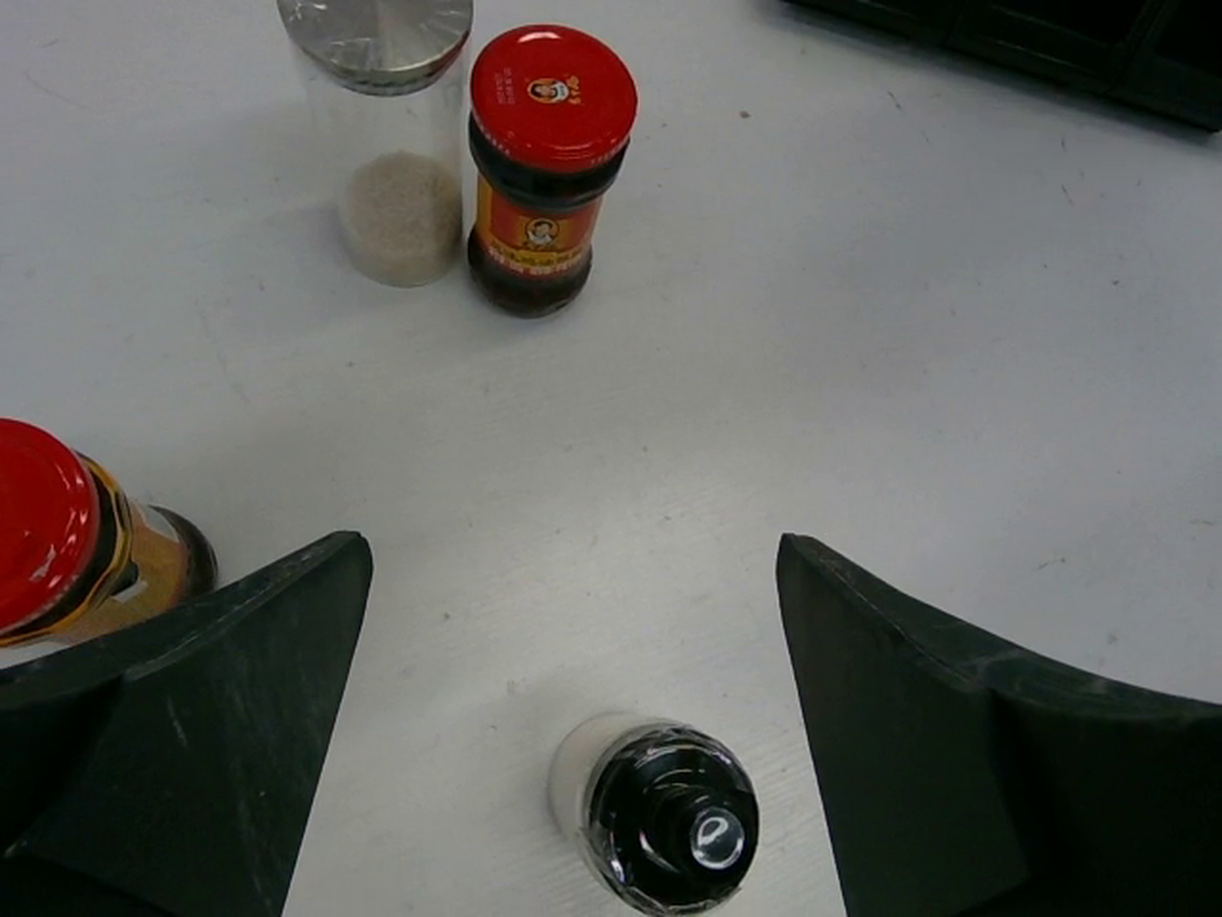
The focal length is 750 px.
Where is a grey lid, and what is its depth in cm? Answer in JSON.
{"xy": [375, 46], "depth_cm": 26.3}
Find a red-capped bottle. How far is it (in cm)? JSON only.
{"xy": [554, 94], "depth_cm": 29.1}
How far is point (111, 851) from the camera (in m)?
0.072
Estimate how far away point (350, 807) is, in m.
0.326
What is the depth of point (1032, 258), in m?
0.481
